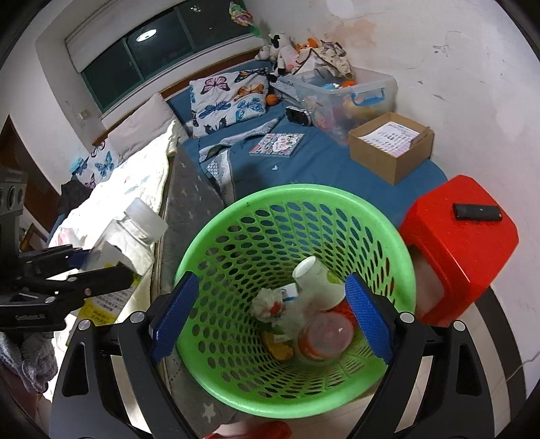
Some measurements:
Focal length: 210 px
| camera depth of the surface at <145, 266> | 22.0 centimeters |
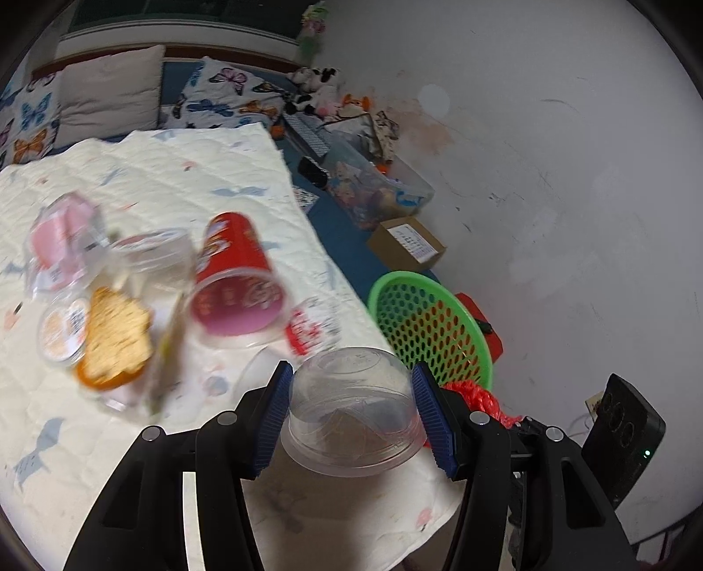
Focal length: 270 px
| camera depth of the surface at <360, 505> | 17.9 centimeters |
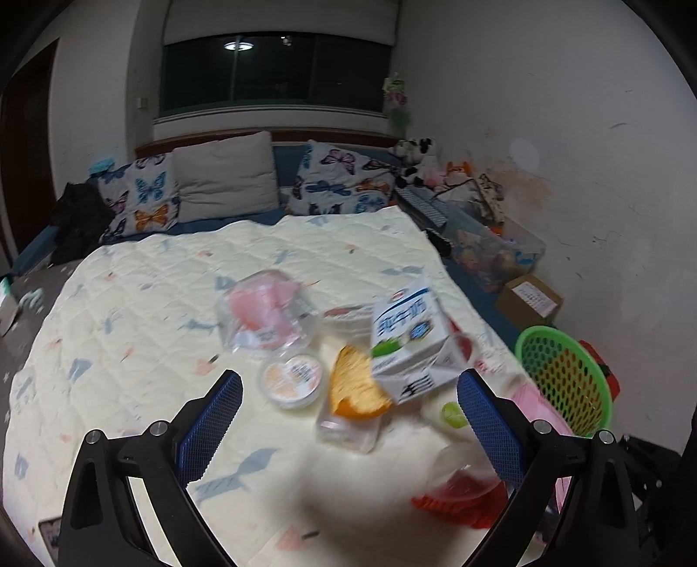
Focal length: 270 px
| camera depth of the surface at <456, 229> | 110.6 centimeters |
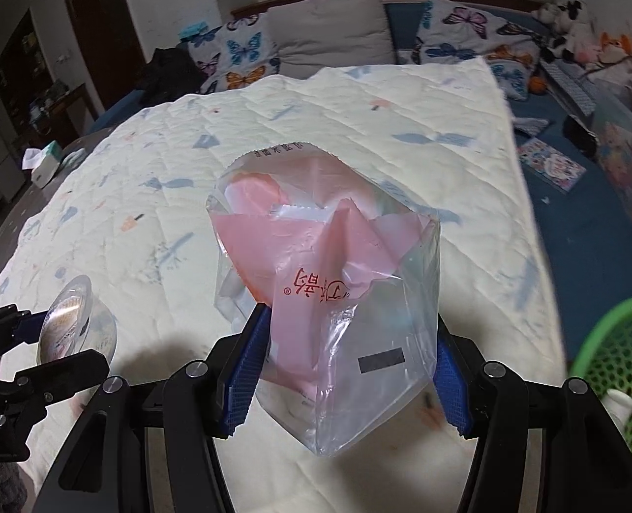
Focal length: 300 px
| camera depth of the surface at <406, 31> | 111.0 centimeters |
